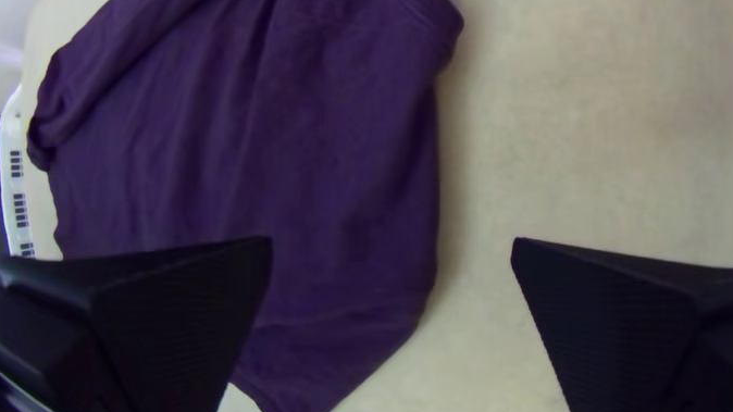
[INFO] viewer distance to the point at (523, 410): 19 cm
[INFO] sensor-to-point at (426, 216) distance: 19 cm
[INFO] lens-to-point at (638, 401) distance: 5 cm
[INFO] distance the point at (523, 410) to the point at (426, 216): 14 cm
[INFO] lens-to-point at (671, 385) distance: 4 cm
